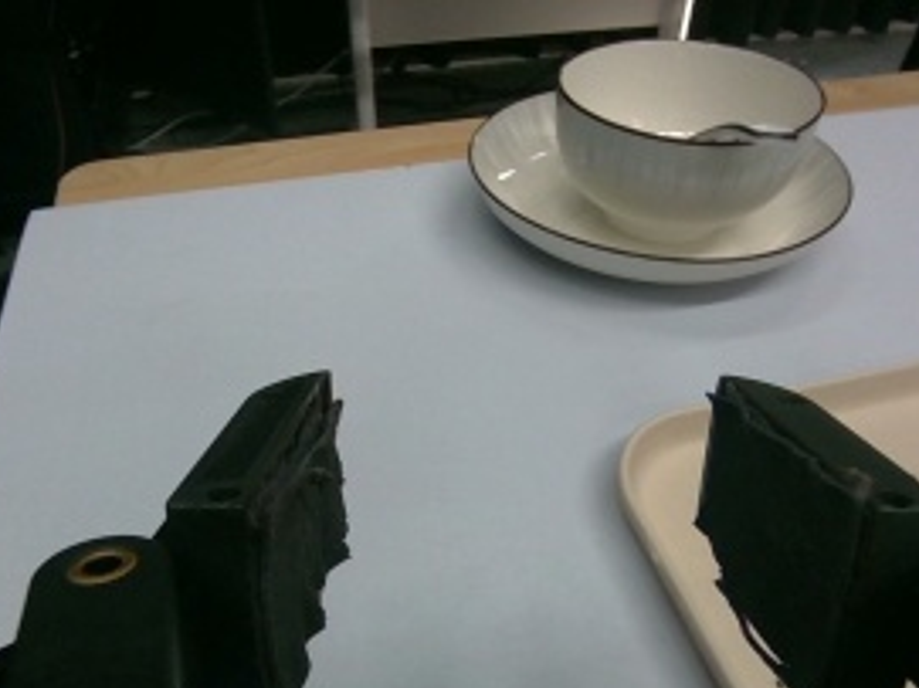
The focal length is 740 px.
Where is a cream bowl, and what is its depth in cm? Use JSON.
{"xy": [686, 116], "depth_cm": 36.6}
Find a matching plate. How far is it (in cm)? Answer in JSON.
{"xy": [717, 262], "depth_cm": 29.5}
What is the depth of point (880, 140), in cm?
44.4
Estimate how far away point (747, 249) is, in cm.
33.3
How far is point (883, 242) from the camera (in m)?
0.362
